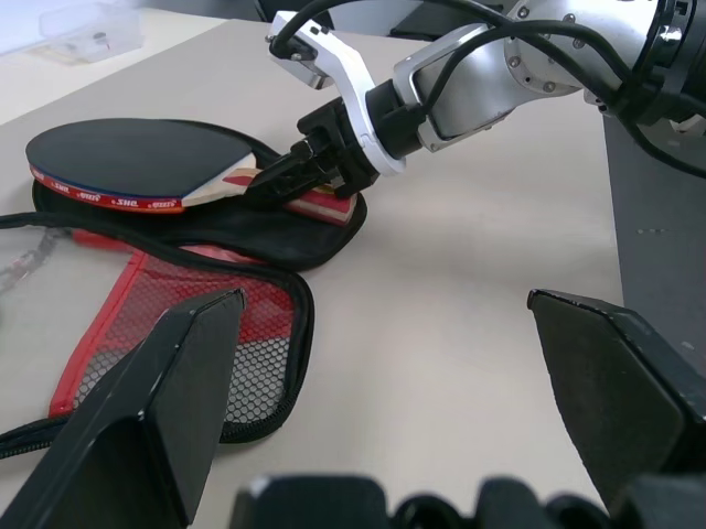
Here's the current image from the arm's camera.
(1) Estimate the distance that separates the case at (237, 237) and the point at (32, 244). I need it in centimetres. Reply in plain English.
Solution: My estimate is 14.5 cm.
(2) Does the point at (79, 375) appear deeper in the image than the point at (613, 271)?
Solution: Nope.
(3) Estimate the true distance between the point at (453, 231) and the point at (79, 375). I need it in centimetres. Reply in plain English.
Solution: I get 24.3 cm.
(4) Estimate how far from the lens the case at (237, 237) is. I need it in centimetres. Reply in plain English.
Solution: Looks like 28.7 cm.
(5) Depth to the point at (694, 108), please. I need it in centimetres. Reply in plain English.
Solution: Roughly 20.2 cm from the viewpoint.
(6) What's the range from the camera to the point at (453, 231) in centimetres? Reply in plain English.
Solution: 31.0 cm.
